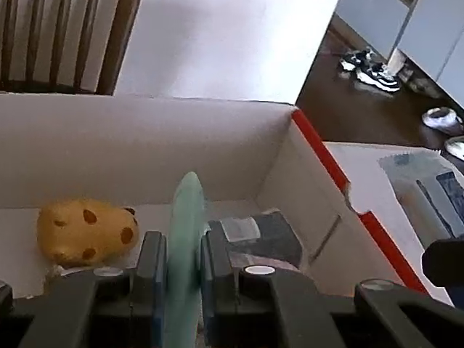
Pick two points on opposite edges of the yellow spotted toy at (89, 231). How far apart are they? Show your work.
True size ≈ 7.6 cm
Edge pixels: (35, 235), (140, 229)
Size in pixels = √((140 - 35)² + (235 - 229)²) = 105 px
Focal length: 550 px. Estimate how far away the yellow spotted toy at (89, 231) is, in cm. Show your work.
Depth = focal length · true size / size in pixels = 550 · 7.6 / 105 = 39.8 cm
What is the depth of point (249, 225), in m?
0.380
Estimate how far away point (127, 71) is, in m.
1.285
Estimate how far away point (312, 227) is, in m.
0.421
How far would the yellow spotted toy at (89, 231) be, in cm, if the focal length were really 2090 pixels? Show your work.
Depth = focal length · true size / size in pixels = 2090 · 7.6 / 105 = 151.3 cm
